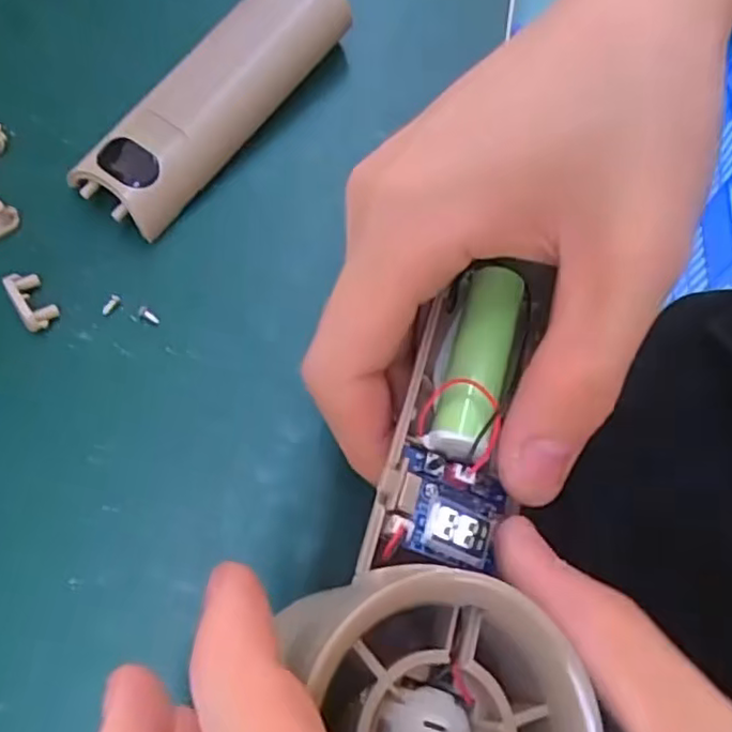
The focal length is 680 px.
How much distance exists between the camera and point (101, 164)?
20.5cm

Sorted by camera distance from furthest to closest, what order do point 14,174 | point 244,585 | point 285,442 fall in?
point 14,174 > point 285,442 > point 244,585

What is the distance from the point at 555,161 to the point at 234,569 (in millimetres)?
103

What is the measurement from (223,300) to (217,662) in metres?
0.125

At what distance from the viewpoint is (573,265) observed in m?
0.145

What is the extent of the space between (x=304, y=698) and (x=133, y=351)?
126mm

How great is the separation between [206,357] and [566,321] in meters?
0.106

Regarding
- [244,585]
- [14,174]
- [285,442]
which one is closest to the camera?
[244,585]

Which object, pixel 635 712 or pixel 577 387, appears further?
pixel 577 387

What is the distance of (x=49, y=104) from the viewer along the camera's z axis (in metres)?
0.232

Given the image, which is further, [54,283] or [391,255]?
[54,283]

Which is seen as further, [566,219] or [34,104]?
[34,104]

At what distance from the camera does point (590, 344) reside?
146 mm

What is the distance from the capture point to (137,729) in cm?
11.9

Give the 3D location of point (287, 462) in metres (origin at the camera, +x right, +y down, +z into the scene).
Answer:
(-0.022, 0.027, 0.191)

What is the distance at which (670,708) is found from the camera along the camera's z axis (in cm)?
12.0

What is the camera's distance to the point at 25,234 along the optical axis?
20.8 cm

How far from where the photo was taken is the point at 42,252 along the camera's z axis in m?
0.207

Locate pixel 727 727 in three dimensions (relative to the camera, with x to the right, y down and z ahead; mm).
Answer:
(62, 62, 117)

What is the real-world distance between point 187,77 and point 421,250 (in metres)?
0.117

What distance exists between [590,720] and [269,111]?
7.54 inches

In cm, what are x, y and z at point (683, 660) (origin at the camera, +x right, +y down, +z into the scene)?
(5.9, 5.5, 12.6)

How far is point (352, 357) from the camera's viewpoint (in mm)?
152
